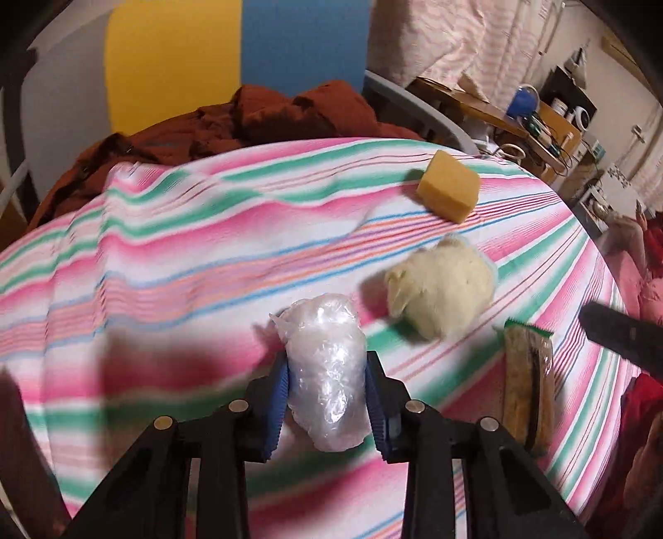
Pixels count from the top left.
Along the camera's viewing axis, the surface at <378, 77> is 22.2 in out.
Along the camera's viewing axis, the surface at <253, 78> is 18.6 in out.
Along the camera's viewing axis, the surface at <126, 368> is 3.8 in out.
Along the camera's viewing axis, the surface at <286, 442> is 4.2 in out.
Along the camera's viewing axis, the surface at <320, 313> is 4.3 in out.
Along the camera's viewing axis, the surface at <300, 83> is 20.8 in out.
